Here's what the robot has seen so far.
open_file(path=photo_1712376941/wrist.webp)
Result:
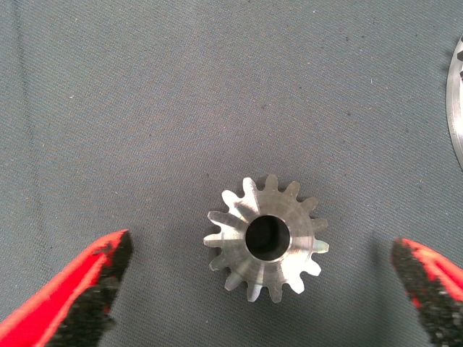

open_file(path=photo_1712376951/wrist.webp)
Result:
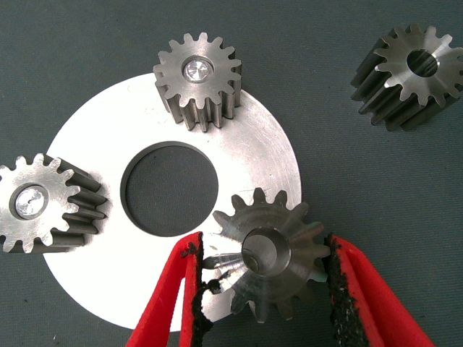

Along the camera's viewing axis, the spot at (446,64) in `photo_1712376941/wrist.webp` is 13 cm out.
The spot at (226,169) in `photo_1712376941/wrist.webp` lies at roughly 12 cm from the camera.
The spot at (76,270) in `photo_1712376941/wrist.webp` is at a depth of 7 cm.
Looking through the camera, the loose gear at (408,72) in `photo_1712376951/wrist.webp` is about 15 cm away.
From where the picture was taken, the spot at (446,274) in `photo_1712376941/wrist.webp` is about 7 cm away.
